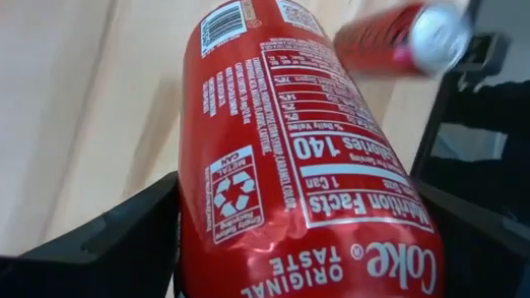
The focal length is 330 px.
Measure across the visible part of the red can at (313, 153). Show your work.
Actual size: about 5.7 cm
Endpoints: (180, 153), (393, 153)
Size in pixels = 393 - 180 = 213 px
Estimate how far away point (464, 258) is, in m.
0.072
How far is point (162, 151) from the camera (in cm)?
32.6
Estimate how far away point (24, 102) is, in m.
0.287
